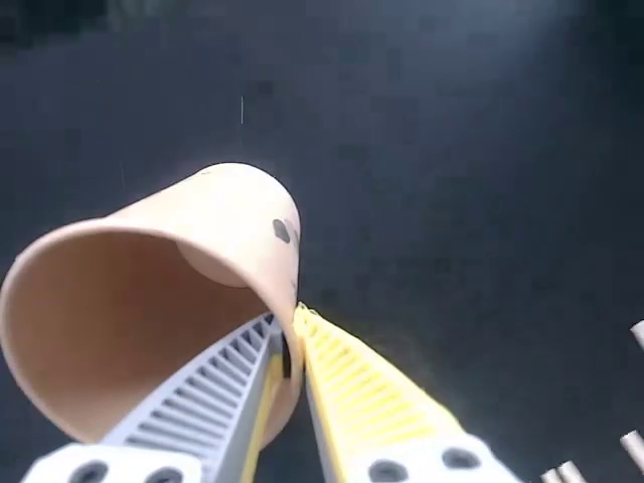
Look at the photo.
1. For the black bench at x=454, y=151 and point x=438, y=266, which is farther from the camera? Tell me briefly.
The more distant is the black bench at x=454, y=151.
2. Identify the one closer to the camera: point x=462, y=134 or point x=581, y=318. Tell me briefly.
Point x=581, y=318 is closest.
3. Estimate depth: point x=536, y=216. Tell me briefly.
The camera is 287 mm from point x=536, y=216.
